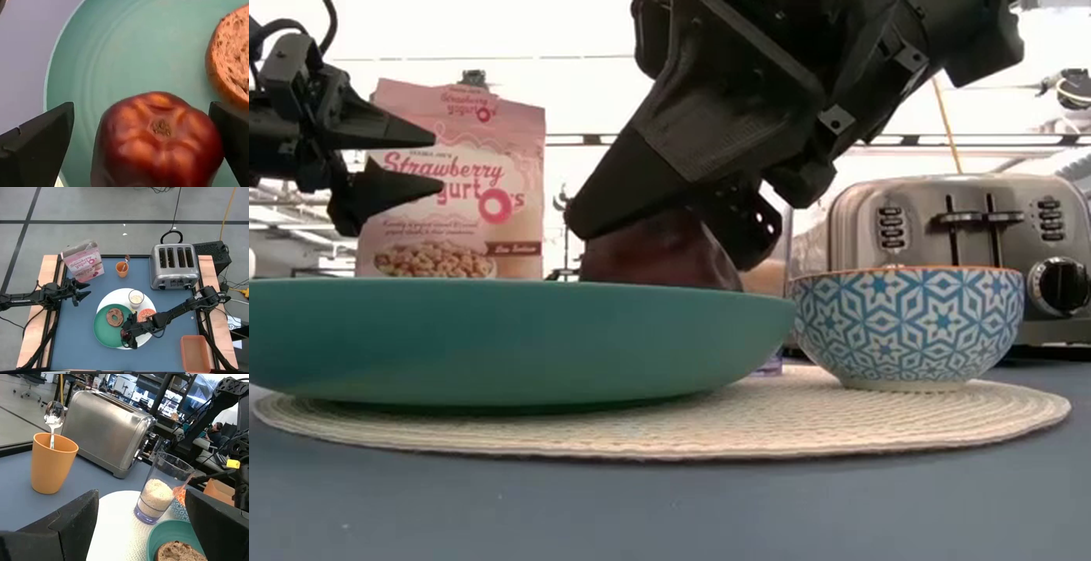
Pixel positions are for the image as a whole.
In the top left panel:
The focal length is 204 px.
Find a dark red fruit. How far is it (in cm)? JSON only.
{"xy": [155, 140], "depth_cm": 7.0}
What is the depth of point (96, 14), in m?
0.18
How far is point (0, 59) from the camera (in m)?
0.23
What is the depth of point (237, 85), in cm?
12.1
